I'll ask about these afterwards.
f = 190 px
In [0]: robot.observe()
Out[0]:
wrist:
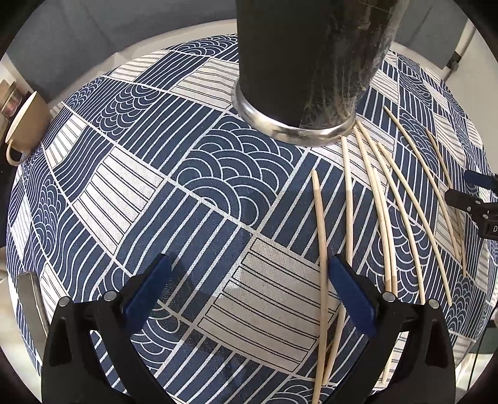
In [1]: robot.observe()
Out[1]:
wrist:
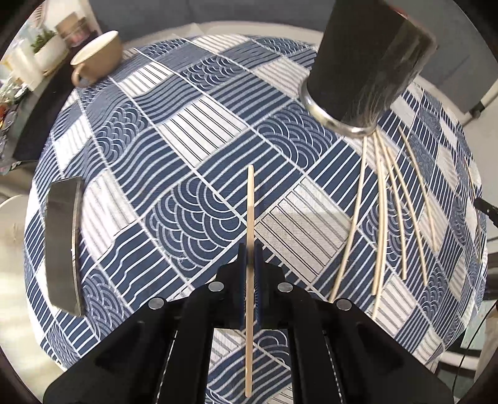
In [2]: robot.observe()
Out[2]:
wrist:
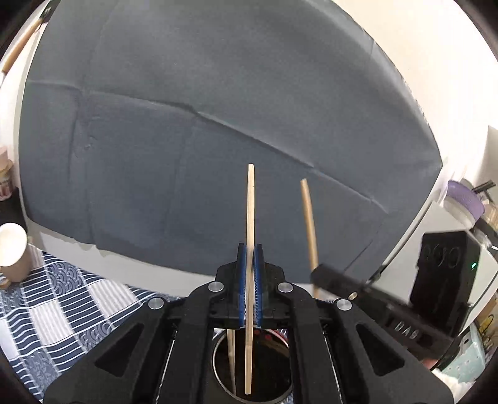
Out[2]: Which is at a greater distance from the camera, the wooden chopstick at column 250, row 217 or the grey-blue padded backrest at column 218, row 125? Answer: grey-blue padded backrest
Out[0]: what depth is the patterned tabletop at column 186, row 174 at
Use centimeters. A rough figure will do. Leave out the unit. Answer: 13
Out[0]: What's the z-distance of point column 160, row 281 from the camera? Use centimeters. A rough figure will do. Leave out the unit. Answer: 9
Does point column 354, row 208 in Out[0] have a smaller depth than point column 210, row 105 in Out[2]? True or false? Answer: true
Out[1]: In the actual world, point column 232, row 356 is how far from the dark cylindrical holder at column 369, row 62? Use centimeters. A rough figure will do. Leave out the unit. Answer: 28
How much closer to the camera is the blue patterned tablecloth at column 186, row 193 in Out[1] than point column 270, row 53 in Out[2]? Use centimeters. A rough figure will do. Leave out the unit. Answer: 4
